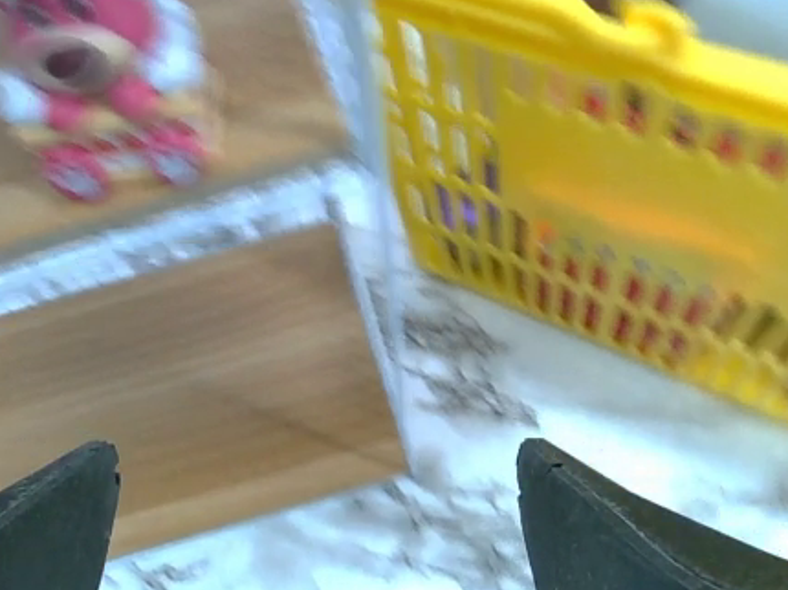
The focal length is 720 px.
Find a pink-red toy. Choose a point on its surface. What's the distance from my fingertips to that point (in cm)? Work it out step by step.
Where the fingertips would meet: at (314, 460), depth ~ 14.9 cm
Pink-red toy: at (105, 87), depth ~ 17.4 cm
Forward = object depth - fingertip depth = 17.4 - 14.9 = 2.5 cm
Right of the fingertips ~ -5.2 cm
Down from the fingertips ~ -8.7 cm
Straight-line distance = sqrt(forward**2 + right**2 + down**2) = sqrt(2.5**2 + (-5.2)**2 + (-8.7)**2) = 10.4 cm
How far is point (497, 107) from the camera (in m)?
0.297
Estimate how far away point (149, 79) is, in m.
0.174
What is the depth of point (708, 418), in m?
0.407
